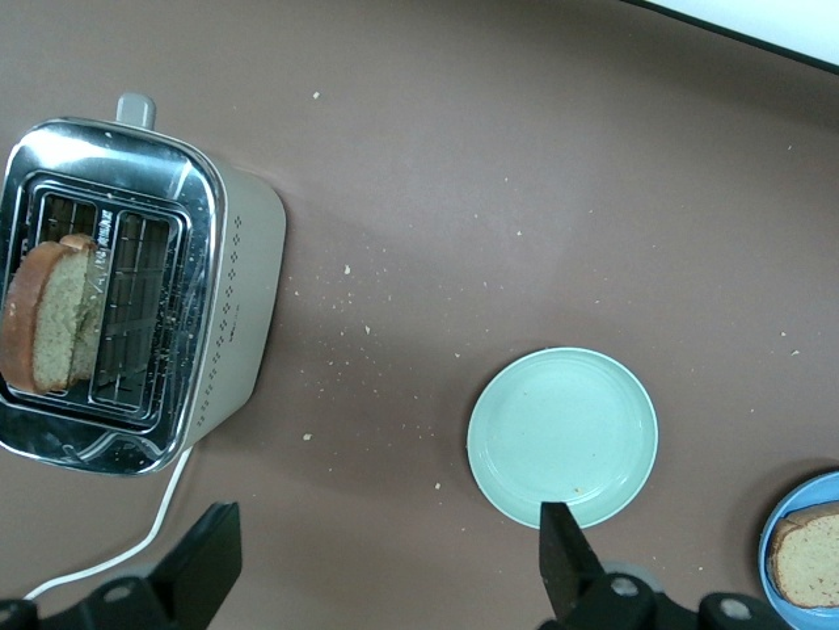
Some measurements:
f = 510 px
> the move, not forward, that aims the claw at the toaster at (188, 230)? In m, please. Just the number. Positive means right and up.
(-0.152, 0.108)
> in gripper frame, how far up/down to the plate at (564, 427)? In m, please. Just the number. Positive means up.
-0.084
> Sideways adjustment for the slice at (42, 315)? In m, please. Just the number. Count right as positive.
-0.224
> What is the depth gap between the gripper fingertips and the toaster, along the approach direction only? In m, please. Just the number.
0.193
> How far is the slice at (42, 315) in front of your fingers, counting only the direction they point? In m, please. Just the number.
0.150
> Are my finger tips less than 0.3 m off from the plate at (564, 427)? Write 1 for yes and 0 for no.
0
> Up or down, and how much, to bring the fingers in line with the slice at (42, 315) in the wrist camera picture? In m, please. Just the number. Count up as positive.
0.052
